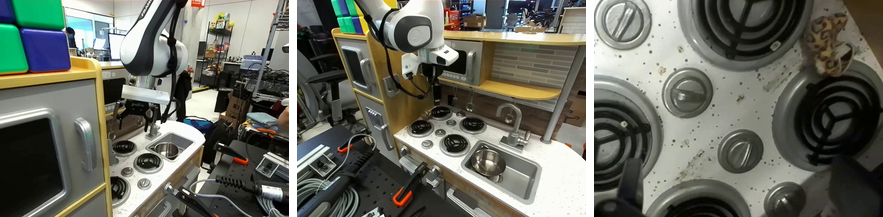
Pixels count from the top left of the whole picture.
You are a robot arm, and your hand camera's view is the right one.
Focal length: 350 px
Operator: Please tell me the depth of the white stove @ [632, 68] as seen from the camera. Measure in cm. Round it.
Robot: Looks like 33 cm.
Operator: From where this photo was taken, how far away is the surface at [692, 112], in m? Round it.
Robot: Somewhere near 0.36 m.
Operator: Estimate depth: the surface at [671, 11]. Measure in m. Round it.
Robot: 0.33 m, roughly.
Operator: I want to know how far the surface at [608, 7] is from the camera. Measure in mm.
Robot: 300 mm or so.
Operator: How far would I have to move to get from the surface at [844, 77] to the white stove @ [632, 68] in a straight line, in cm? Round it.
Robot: About 22 cm.
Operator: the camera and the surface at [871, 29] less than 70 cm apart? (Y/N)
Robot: Y
